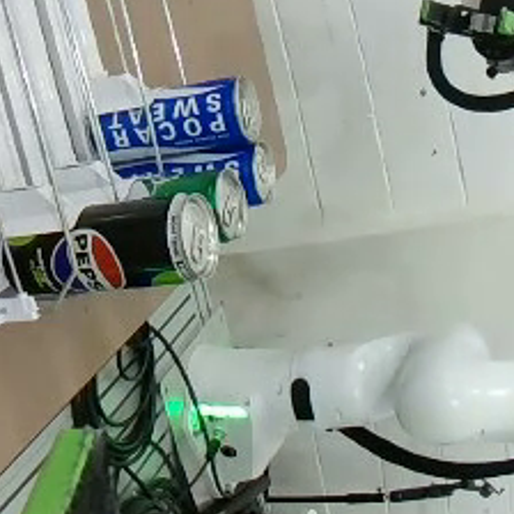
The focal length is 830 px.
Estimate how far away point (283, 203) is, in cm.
222.7
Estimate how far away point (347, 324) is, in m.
2.243
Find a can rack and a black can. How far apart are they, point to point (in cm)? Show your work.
Can rack: pixel (19, 81), depth ≈ 58.9 cm
Black can: pixel (136, 242), depth ≈ 49.1 cm
Gap across the image ≈ 14.3 cm
Depth gap = 58.9 - 49.1 = 9.8 cm
Straight-line distance = √(gap across the image² + depth gap²) = √(14.3² + 9.8²) = 17.3 cm
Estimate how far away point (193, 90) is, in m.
0.633
